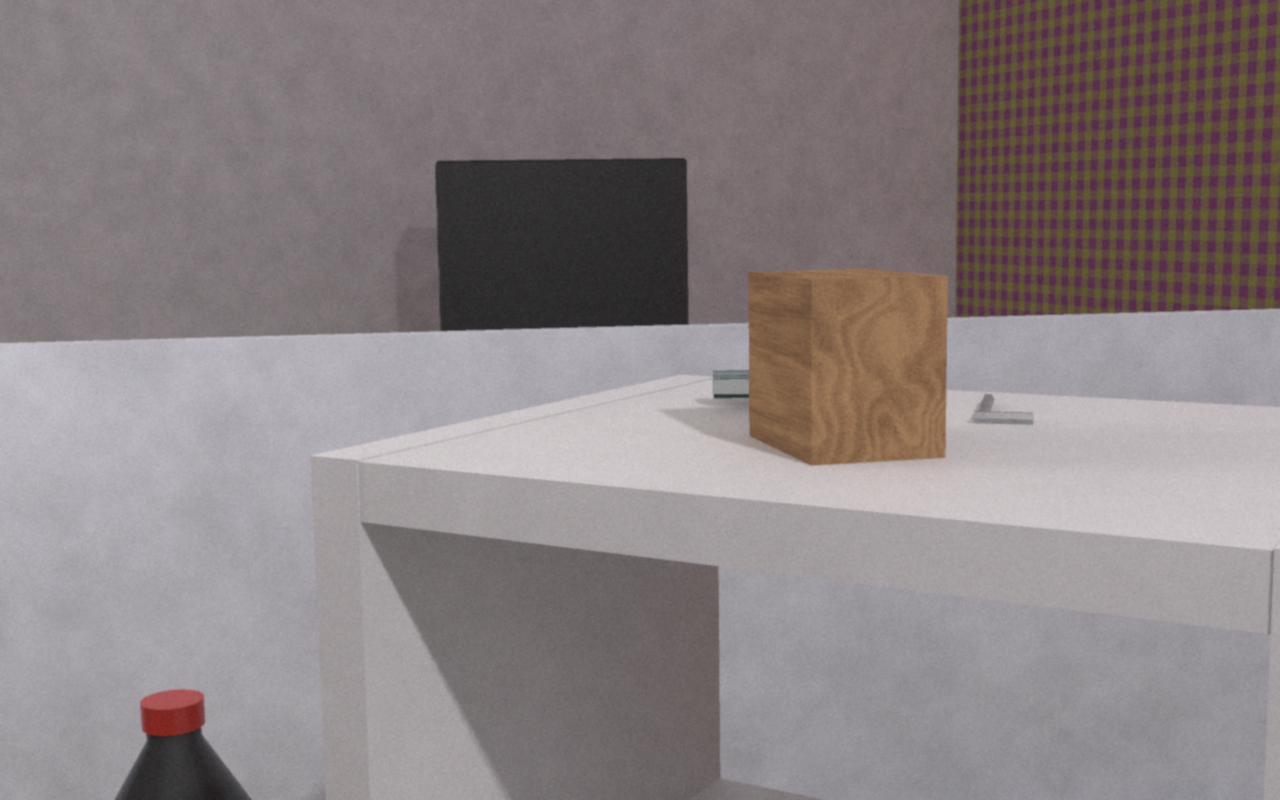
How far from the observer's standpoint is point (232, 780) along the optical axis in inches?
28.61

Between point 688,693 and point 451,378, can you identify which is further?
point 451,378

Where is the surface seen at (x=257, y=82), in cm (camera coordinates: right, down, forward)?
(-75.3, -62.5, 290.3)

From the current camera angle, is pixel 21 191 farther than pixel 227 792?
Yes

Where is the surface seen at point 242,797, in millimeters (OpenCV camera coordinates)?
(-196, 196, 726)

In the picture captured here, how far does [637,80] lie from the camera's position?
3.239 m

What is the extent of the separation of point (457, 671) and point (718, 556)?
0.133 meters

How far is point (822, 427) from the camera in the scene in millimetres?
392

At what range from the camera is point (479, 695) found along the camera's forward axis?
465 mm

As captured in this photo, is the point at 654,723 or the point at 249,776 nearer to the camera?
the point at 654,723

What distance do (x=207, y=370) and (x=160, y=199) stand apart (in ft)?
6.847

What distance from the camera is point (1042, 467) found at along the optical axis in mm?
385

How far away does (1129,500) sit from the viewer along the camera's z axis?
0.341m

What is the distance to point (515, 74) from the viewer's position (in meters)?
3.122

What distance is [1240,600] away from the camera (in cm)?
29.5

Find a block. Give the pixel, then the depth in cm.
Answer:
(848, 364), 39.1 cm

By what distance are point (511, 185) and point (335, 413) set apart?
149.2 centimetres

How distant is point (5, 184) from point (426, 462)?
2.616 metres
